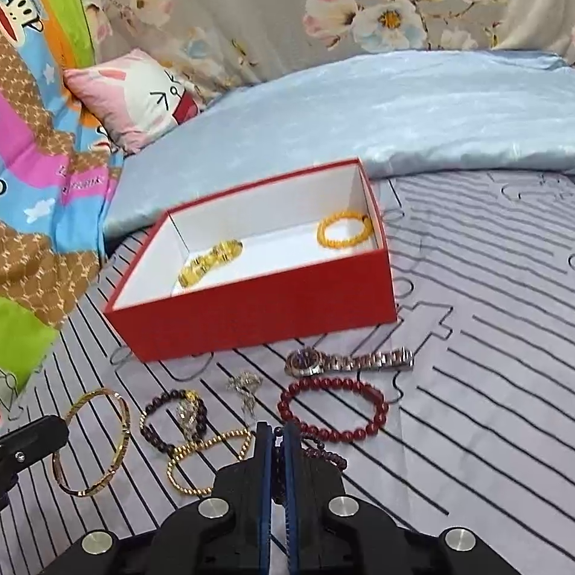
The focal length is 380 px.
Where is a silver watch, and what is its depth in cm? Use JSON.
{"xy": [304, 362], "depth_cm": 26.7}
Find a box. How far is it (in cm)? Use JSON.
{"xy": [287, 286], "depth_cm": 25.1}
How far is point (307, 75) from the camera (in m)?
0.92
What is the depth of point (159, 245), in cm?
38.8
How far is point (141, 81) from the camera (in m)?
0.84
